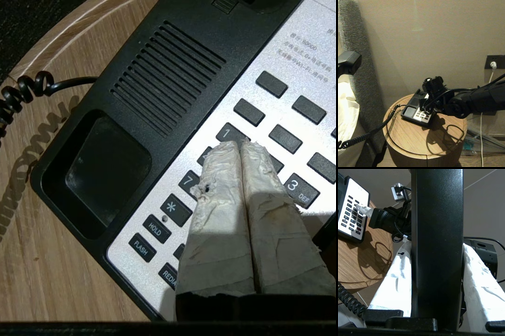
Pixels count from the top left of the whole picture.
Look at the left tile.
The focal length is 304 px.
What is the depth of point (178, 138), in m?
0.154
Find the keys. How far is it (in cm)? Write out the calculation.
Position in the image: (287, 139)
Opposite edges: (272, 129), (298, 148)
Span in the image = √((298 − 272)² + (148 − 129)²) = 32 px
True span ≈ 1.5 cm
Depth = focal length × true span ÷ span in the image = 304 × 1.5 ÷ 32 = 14.2 cm
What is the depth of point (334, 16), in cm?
14.6
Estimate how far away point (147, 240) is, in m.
0.154
